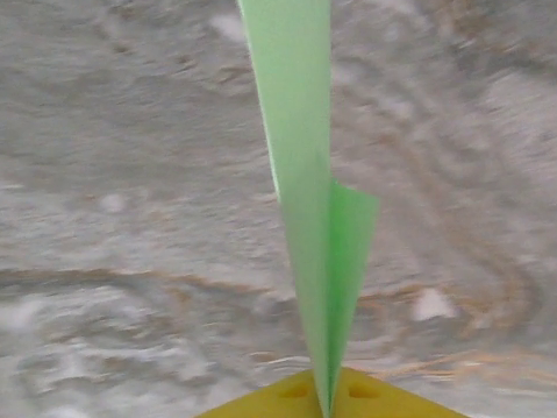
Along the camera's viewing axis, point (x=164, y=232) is 0.25 metres out.
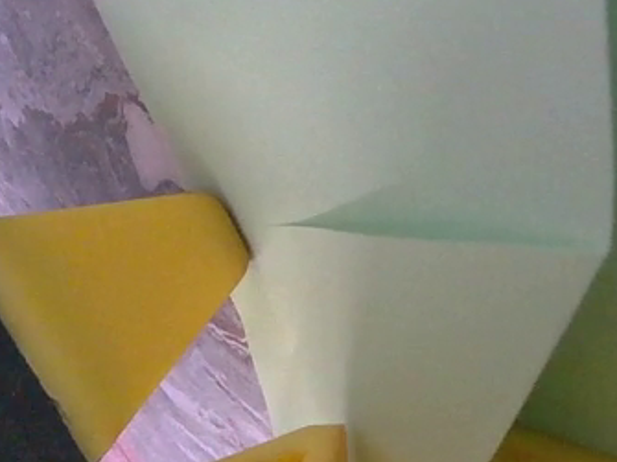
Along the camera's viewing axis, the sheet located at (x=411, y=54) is 0.07 metres out.
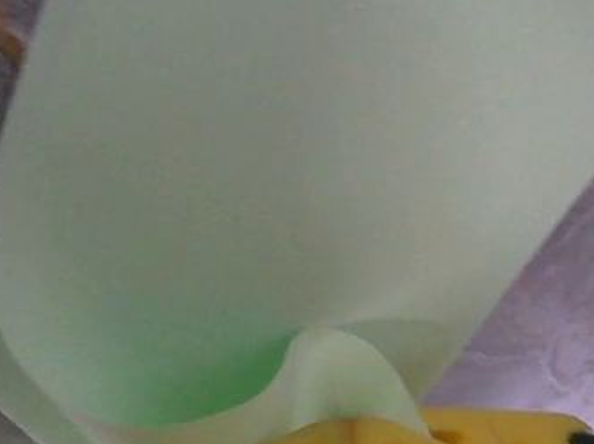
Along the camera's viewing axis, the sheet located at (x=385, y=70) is 0.08 metres out.
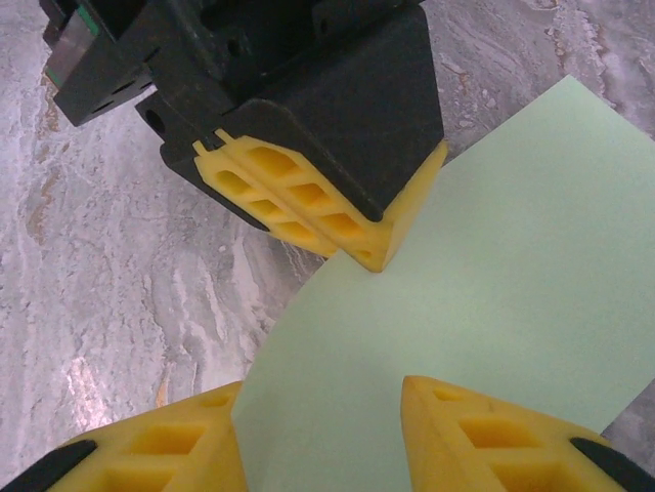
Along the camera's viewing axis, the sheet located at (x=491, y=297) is 0.14 metres out.
